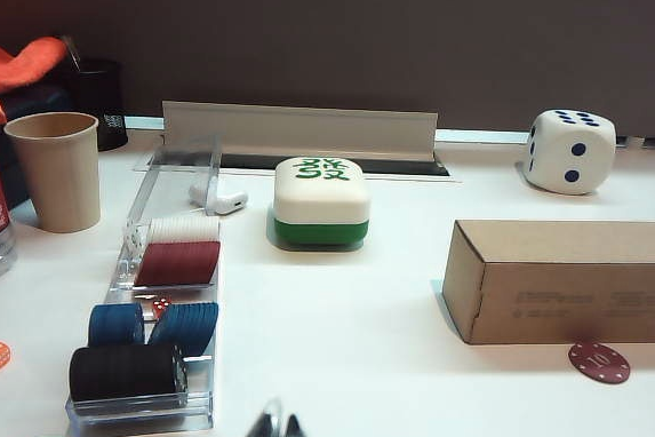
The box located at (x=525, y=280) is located 0.288 m from the end effector's fingertips.
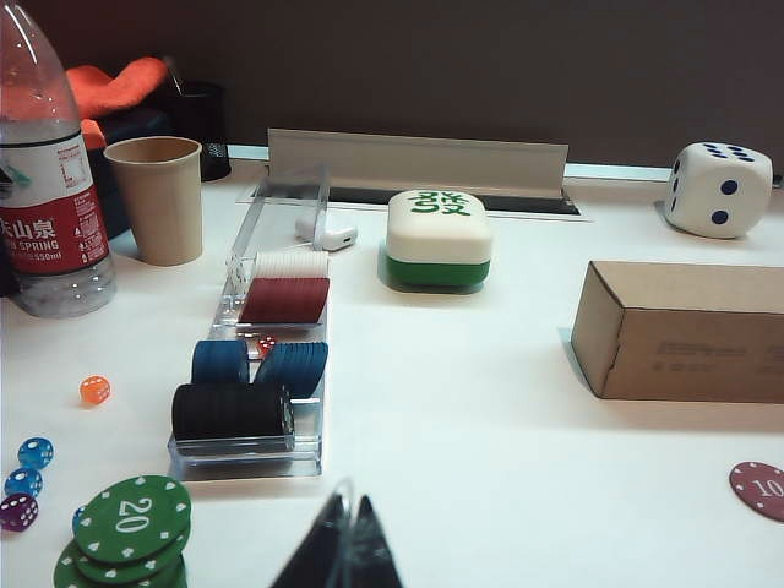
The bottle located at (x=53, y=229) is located 0.365 m from the end effector's fingertips.
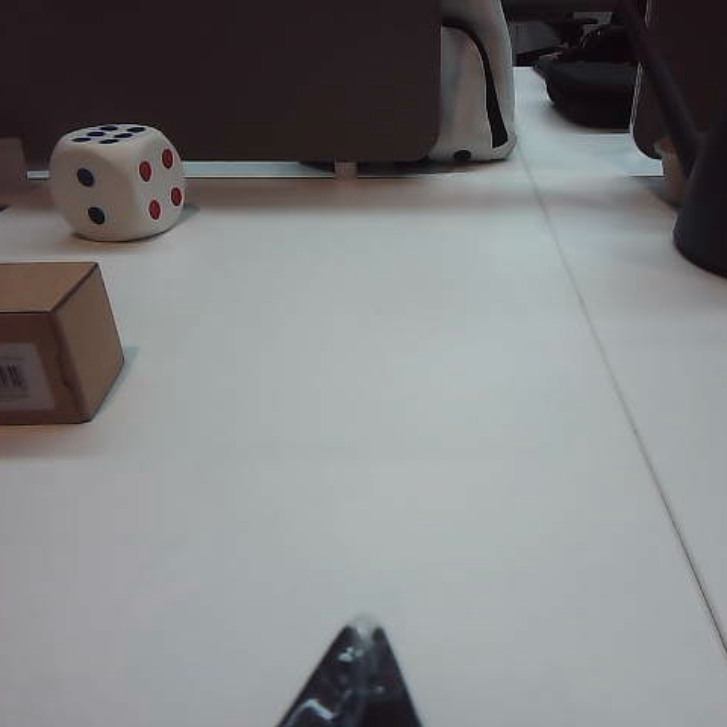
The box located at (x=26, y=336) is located 0.318 m from the end effector's fingertips.
